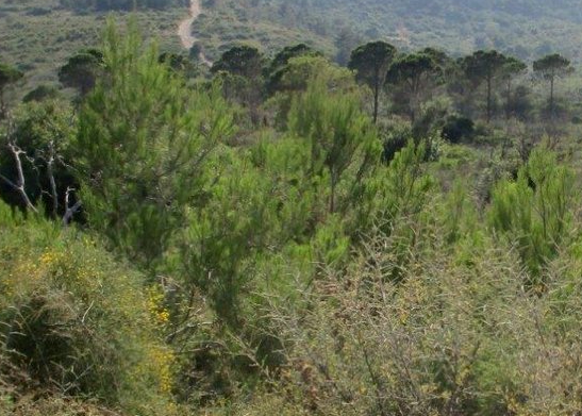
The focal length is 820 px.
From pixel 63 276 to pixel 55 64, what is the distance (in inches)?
1623

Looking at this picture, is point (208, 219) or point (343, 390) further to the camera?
point (208, 219)

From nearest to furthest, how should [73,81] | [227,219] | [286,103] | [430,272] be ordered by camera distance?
[430,272], [227,219], [286,103], [73,81]

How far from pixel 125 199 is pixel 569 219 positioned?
12.4 ft

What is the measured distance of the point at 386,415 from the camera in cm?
296

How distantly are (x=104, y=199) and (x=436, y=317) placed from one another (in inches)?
186

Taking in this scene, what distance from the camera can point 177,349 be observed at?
5.86m

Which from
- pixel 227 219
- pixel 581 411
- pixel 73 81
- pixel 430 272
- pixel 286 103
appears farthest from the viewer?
pixel 73 81

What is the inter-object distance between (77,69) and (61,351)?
93.4 feet

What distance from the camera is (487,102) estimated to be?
3598cm

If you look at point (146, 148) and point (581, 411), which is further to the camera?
point (146, 148)

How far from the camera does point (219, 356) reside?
555 cm

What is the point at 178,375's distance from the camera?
541cm

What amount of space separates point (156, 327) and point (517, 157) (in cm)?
1763

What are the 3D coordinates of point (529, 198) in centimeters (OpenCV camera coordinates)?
(179, -8, 601)

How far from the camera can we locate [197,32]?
184 ft

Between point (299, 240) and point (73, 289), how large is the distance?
8.08 ft

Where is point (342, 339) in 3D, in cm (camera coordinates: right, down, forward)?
(21, 54, 335)

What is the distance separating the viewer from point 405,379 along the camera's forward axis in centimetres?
300

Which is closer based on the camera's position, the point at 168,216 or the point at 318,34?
the point at 168,216

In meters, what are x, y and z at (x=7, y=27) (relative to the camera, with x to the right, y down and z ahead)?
(-17.25, -11.11, 55.09)

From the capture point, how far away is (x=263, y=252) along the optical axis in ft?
21.3

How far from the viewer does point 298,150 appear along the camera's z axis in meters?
7.83
